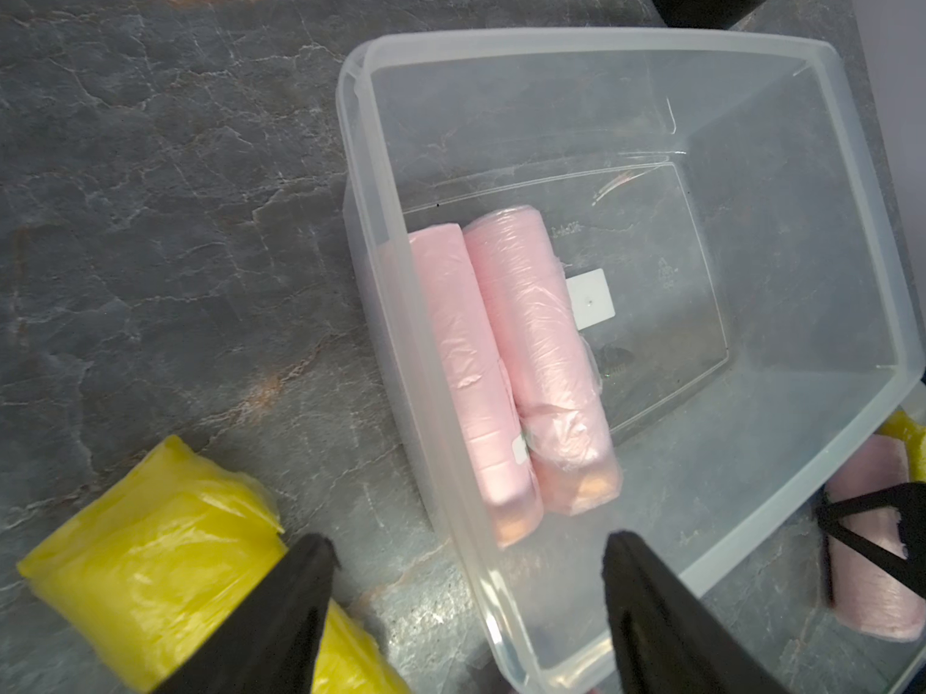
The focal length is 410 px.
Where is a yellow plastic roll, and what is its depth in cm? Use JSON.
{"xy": [157, 560], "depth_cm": 12.2}
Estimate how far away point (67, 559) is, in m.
0.114
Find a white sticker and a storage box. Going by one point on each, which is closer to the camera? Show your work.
White sticker: pixel (593, 308), depth ≈ 26.2 cm
Storage box: pixel (683, 148), depth ≈ 30.9 cm
Comparison: 26.2 < 30.9
Answer: white sticker
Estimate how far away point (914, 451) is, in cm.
28.9
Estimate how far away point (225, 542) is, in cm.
13.3
